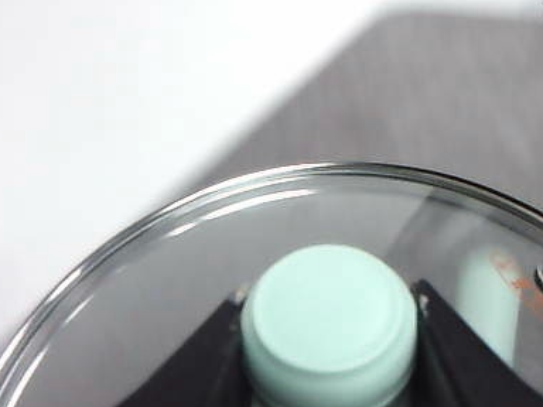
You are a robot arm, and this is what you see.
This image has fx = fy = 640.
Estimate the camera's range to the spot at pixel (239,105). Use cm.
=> About 68.8 cm from the camera.
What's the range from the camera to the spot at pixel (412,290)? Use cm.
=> 11.4 cm, roughly.
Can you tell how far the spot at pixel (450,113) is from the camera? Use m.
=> Its depth is about 0.641 m.
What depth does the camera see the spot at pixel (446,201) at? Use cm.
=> Roughly 19.1 cm.
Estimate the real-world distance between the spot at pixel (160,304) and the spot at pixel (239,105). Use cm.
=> I get 53.0 cm.
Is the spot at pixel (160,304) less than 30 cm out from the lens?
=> yep
